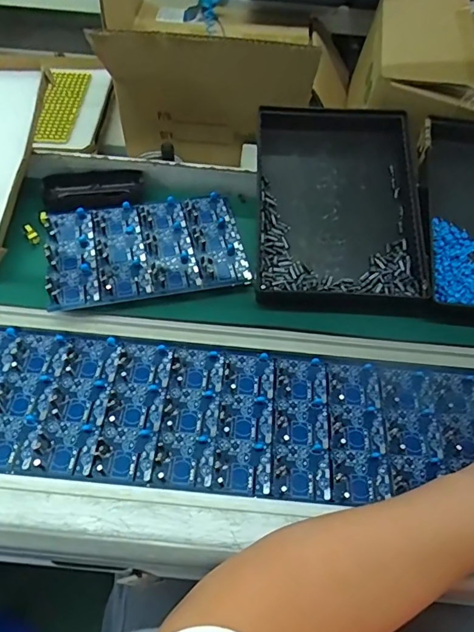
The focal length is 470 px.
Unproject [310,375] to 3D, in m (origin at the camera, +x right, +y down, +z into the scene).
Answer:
(0.070, 0.056, 0.447)

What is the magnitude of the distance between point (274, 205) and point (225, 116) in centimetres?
26.5

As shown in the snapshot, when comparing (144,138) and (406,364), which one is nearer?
(406,364)

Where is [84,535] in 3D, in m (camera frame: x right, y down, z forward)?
(-0.113, 0.162, 0.346)

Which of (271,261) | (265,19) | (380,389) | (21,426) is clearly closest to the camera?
(21,426)

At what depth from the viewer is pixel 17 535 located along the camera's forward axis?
348 mm

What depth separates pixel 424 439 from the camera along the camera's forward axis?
416mm

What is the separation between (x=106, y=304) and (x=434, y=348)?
1.058 feet

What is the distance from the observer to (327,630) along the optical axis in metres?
0.280

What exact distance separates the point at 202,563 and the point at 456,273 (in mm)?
367

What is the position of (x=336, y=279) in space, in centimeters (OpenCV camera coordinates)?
(10.4, -3.8, 49.1)

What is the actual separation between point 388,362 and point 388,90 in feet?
1.073

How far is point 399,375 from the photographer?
0.452 m

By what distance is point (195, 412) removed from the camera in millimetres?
417

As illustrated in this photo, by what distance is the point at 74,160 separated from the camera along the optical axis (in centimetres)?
54.1

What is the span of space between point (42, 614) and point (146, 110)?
0.934 meters

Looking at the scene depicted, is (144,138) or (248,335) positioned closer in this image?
(248,335)

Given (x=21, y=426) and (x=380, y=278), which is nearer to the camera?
(x=21, y=426)

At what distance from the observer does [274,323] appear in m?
0.466

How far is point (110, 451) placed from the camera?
0.391 metres

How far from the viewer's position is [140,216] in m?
0.518

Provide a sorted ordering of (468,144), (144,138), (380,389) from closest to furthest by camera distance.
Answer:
(380,389) → (468,144) → (144,138)

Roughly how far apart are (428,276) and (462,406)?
0.128 metres
